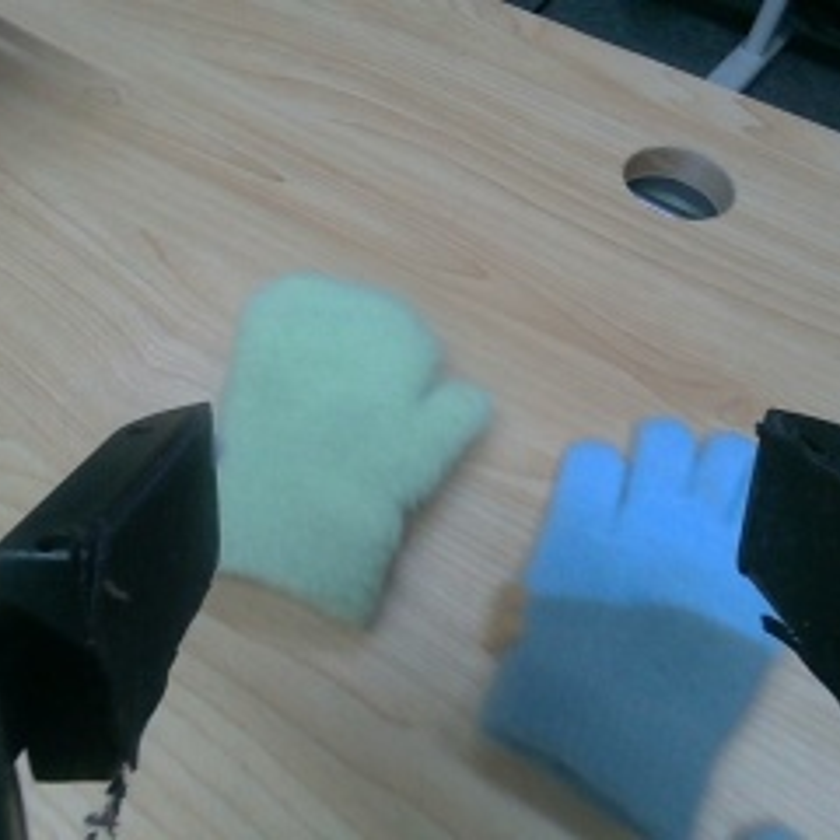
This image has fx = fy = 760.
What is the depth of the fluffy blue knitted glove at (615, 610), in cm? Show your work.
Physical size ≈ 6.9 cm
Endpoints: (526, 582), (773, 661)
Size in the image = √((773 - 526)² + (661 - 582)²) = 259 px
Distance from the camera = focal length · physical size / size in the image = 760 · 6.9 / 259 = 20.2 cm
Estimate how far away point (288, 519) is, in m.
0.215
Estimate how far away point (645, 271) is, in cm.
30.5
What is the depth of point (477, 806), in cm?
19.3
